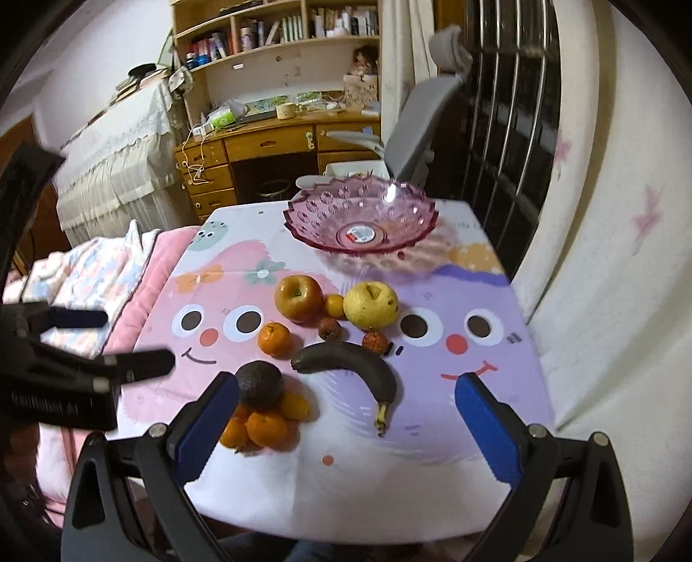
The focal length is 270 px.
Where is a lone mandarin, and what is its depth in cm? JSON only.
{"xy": [273, 340], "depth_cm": 32.0}
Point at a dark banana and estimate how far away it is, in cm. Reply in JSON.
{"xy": [350, 368], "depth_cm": 31.4}
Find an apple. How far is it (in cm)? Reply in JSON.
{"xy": [299, 298], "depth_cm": 34.3}
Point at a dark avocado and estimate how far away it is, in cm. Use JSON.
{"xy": [261, 385], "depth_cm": 25.3}
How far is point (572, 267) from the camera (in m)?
0.25
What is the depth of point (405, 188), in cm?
50.4
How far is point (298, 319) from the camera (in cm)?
35.3
